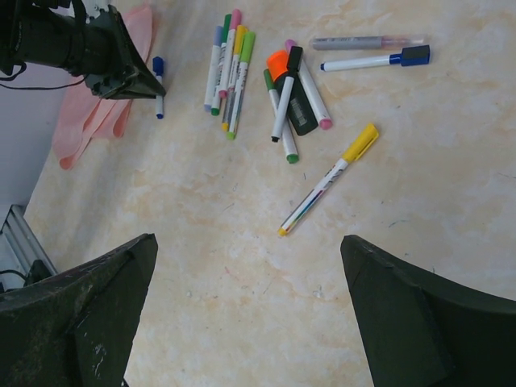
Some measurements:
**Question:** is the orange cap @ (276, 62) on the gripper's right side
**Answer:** Yes

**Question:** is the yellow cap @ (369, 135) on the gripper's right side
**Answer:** Yes

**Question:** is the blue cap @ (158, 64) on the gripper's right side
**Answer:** No

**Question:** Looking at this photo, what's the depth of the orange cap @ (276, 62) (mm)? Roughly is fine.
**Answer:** 359 millimeters

